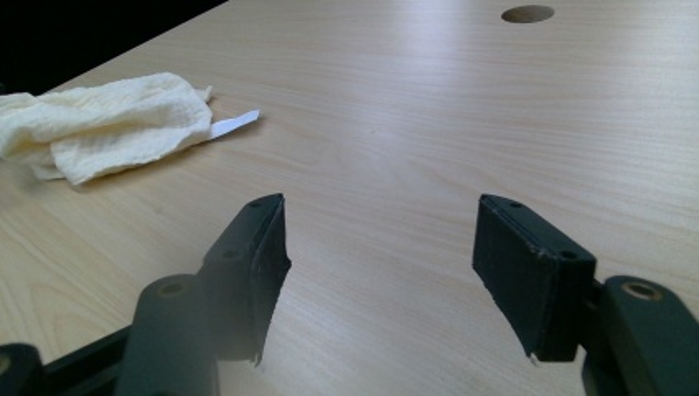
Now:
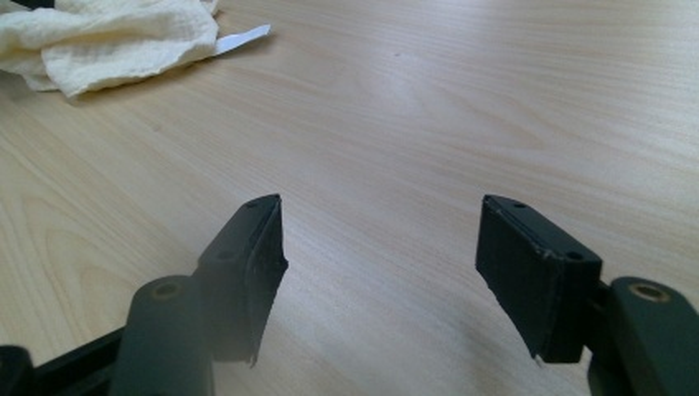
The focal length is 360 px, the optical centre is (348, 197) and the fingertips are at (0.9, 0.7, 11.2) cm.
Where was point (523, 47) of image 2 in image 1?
[481, 120]
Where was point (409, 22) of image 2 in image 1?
[381, 101]
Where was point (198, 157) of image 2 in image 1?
[197, 237]
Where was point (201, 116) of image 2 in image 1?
[199, 197]
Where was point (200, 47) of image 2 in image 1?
[196, 132]
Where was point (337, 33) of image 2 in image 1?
[319, 115]
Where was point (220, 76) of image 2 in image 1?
[215, 159]
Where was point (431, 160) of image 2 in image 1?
[406, 228]
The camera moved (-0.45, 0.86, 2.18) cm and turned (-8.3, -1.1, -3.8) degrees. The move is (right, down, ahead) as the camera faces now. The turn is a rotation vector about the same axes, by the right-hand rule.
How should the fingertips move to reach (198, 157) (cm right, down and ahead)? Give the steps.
In image 1: (197, 237)
Lens distortion: small
With the camera's turn undone = (197, 237) rotated by (8.3, 1.1, 3.8) degrees = (205, 175)
Parallax in y = 175 - 157 = 18 px
Pixels from centre = 175 - 197 = -22 px
Depth = (focal length × move down - pixels from centre × move ahead) / parallax = (360 × 0.86 - (-22) × 2.18) / 18 = (309.6 - (-47.96)) / 18 = 357.56 / 18 = 19.9 cm
Right of the camera = (x - centre x) × depth / focal length = (198 - 348) × 19.9 / 360 = -8.3 cm
Down from the camera = (y - centre y) × depth / focal length = (157 - 197) × 19.9 / 360 = -2.2 cm
From the fingertips = (right, down, depth) - fingertips = (-8.3, -2.2, 19.9) - (0.9, 0.7, 11.2) = (-9.2, -2.9, 8.7) cm
If I closed now, would that point be between the fingertips? no
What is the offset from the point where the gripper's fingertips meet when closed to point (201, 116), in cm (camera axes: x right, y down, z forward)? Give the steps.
In image 1: (199, 197)
Lens distortion: small
With the camera's turn undone = (199, 197) rotated by (8.3, 1.1, 3.8) degrees = (207, 135)
Parallax in y = 135 - 116 = 19 px
Pixels from centre = 135 - 197 = -62 px
Depth = (focal length × move down - pixels from centre × move ahead) / parallax = (360 × 0.86 - (-62) × 2.18) / 19 = (309.6 - (-135.16)) / 19 = 444.76 / 19 = 23.4 cm
Right of the camera = (x - centre x) × depth / focal length = (201 - 348) × 23.4 / 360 = -9.6 cm
Down from the camera = (y - centre y) × depth / focal length = (116 - 197) × 23.4 / 360 = -5.3 cm
From the fingertips = (right, down, depth) - fingertips = (-9.6, -5.3, 23.4) - (0.9, 0.7, 11.2) = (-10.5, -6.0, 12.2) cm
If I closed now, would that point be between the fingertips? no
